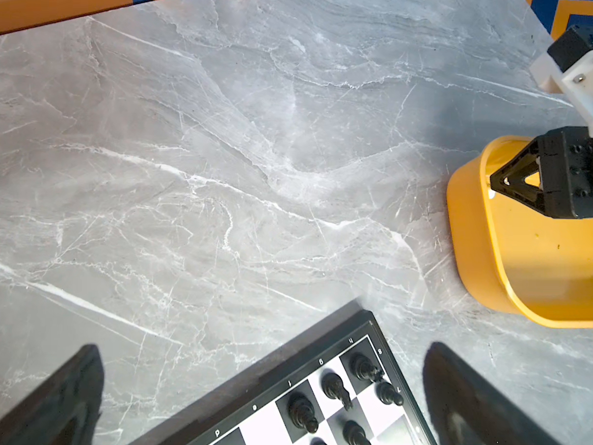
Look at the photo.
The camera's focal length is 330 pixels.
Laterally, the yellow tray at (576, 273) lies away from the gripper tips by 0.352m to the right.
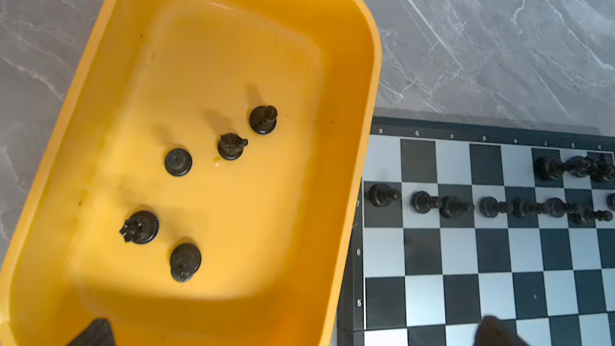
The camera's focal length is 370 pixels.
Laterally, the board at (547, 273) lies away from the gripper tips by 0.208m to the right.
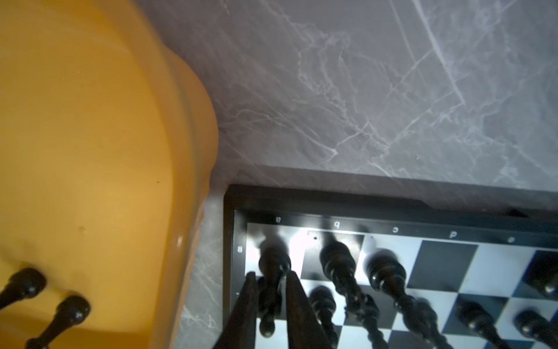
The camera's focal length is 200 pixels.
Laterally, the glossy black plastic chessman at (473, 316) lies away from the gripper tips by 0.121m to the right.
